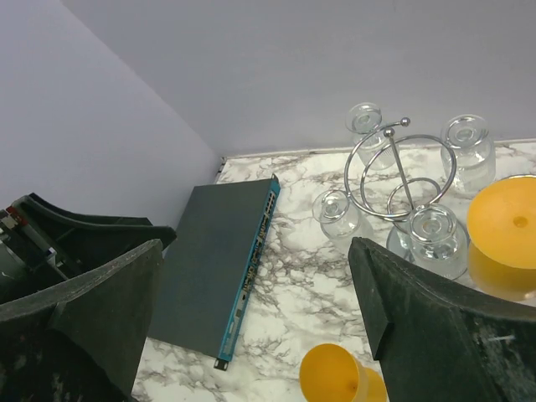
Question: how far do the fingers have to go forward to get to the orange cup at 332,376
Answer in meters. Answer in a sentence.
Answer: Along where the gripper points, the separation between its tips and the orange cup at 332,376 is 0.03 m.

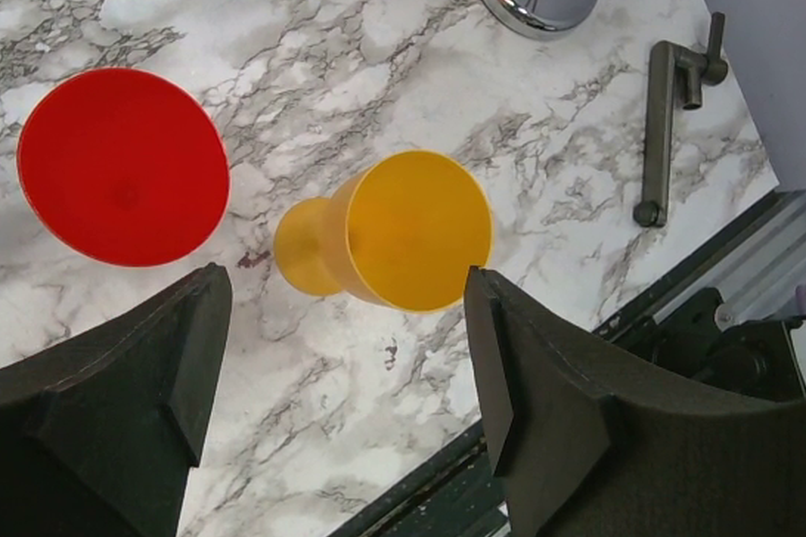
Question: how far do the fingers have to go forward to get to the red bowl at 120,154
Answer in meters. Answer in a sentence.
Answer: Along where the gripper points, the separation between its tips and the red bowl at 120,154 is 0.10 m.

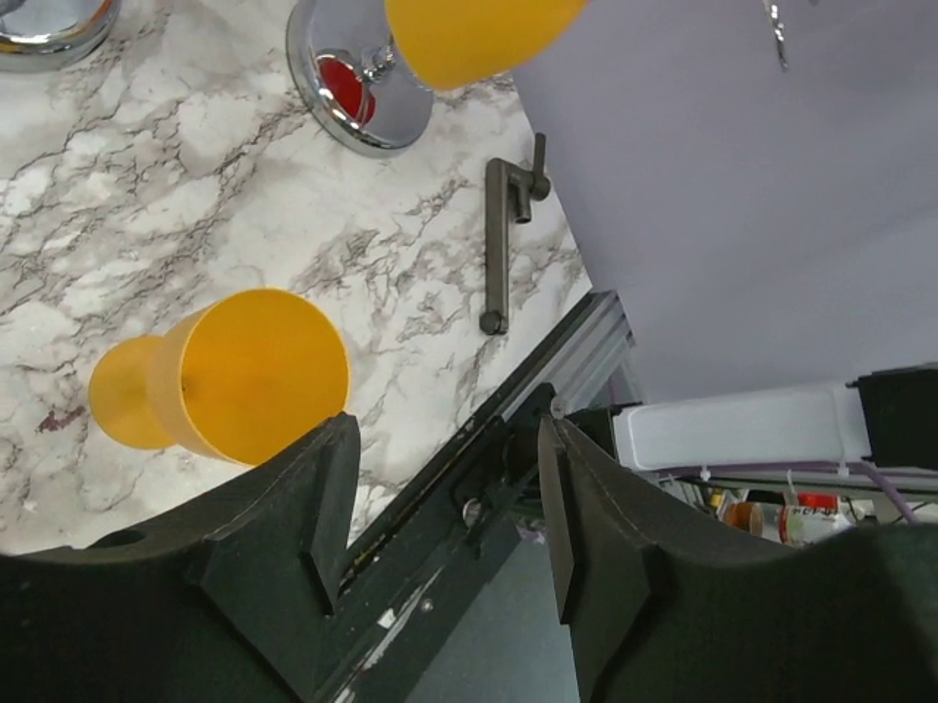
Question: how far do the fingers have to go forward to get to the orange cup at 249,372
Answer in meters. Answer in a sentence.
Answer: Along where the gripper points, the separation between its tips and the orange cup at 249,372 is 0.12 m.

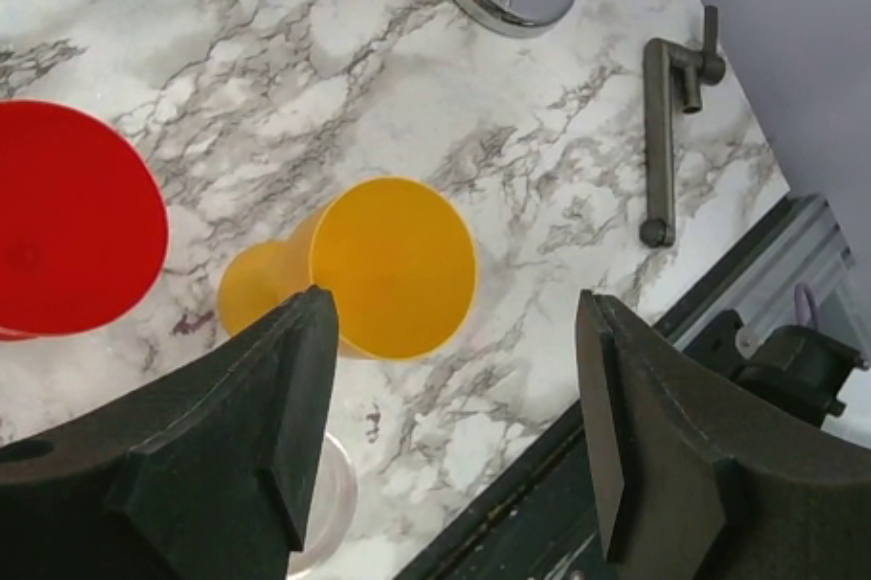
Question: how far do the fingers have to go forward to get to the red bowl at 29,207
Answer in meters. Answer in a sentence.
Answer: Along where the gripper points, the separation between its tips and the red bowl at 29,207 is 0.11 m.

